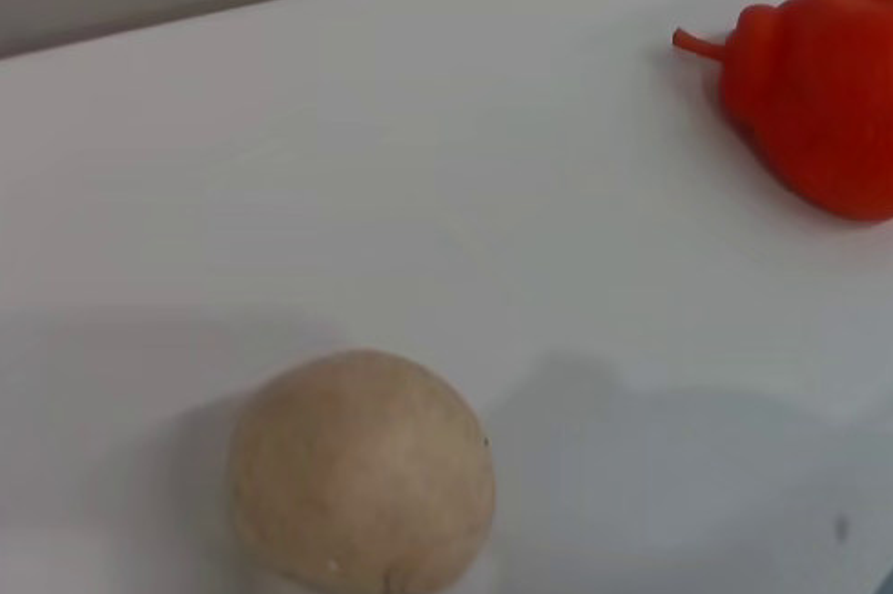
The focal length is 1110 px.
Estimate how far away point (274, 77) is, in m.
0.340
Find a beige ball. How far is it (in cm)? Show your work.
Location: (361, 467)
Endpoints: (232, 476), (492, 476)
Size in pixels = 492 - 232 = 260 px
True size ≈ 5.9 cm
Depth = focal length · true size / size in pixels = 1110 · 5.9 / 260 = 25.2 cm
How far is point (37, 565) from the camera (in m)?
0.258
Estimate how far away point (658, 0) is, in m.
0.403
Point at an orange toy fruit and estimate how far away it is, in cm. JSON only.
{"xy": [855, 84], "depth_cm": 34.2}
